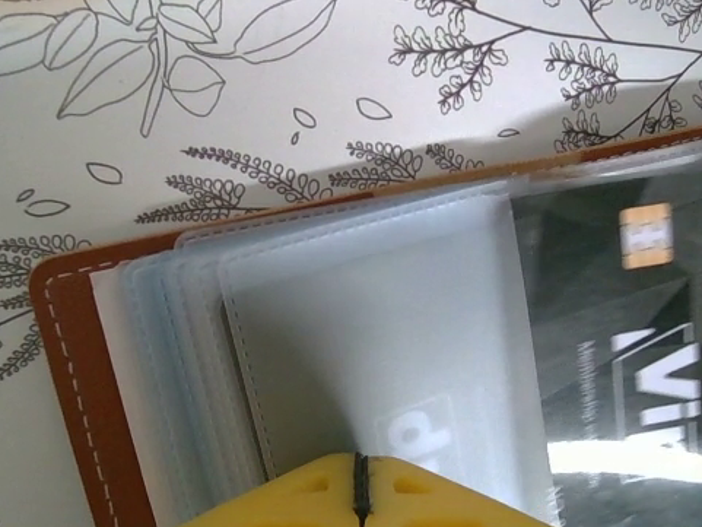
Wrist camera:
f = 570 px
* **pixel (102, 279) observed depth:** 8.9 cm.
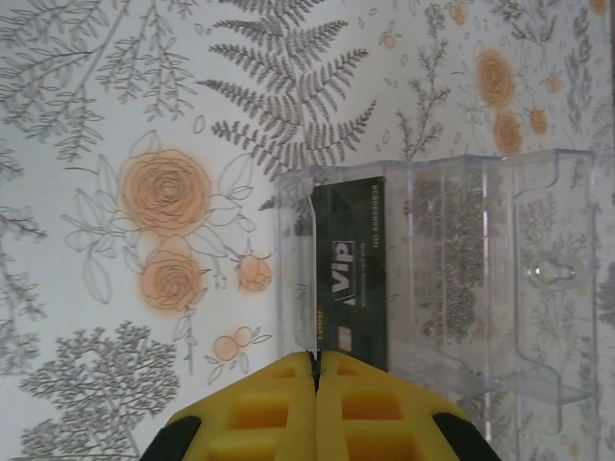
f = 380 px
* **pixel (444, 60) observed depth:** 24.6 cm.
